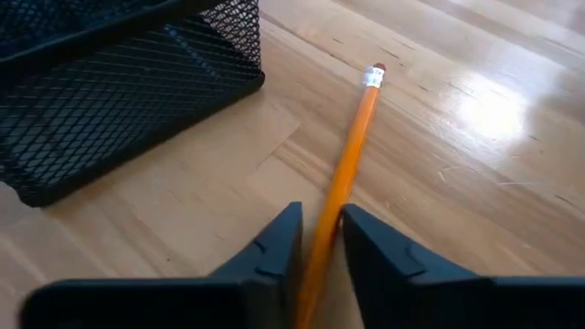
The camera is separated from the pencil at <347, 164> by 0.112 metres.
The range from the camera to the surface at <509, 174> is 0.129 metres.
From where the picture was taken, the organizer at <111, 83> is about 0.127 metres away.
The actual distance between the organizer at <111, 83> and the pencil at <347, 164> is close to 0.106 metres.
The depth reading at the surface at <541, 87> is 0.160 metres.
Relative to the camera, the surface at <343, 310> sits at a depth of 0.093 metres.
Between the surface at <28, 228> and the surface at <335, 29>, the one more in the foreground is the surface at <28, 228>.
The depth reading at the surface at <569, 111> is 0.153 metres.
